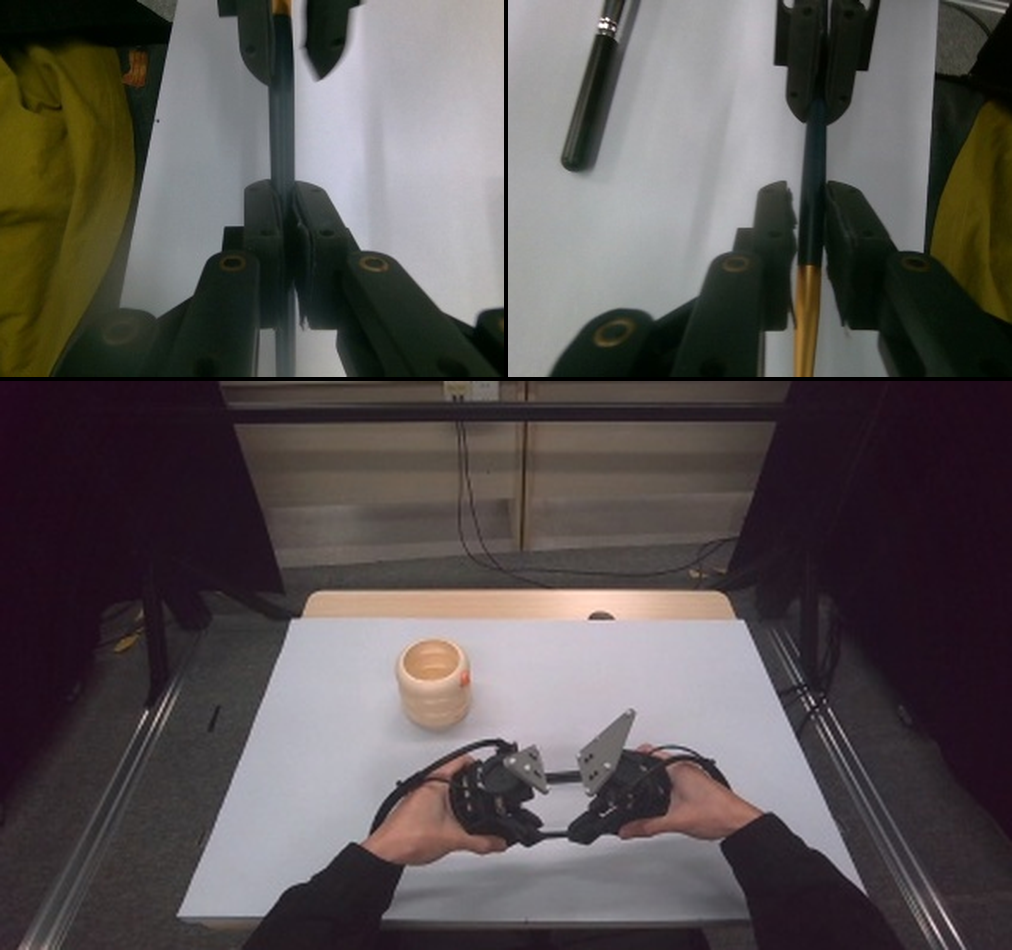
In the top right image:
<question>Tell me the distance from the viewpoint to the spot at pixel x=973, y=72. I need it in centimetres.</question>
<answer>Around 41.9 cm.</answer>
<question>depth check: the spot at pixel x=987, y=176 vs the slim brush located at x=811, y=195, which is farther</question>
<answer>The spot at pixel x=987, y=176.</answer>
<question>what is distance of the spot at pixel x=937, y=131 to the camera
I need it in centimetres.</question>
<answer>Around 27.5 cm.</answer>
